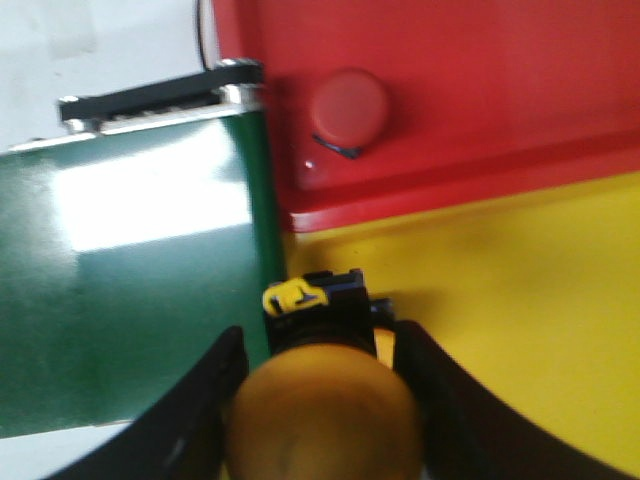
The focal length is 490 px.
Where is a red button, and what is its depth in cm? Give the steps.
Location: (350, 104)
Opposite edges: (350, 68), (350, 147)
Size in the image = 147 - 68 = 79 px
Physical size ~ 3.6 cm
Distance = focal length * physical size / size in the image = 490 * 3.6 / 79 = 22.3 cm
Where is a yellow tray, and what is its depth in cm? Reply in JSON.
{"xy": [523, 282], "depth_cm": 30.3}
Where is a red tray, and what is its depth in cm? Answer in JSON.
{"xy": [516, 94], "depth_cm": 29.1}
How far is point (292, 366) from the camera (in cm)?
9.0
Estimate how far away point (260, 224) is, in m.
0.243
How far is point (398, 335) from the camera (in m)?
0.105
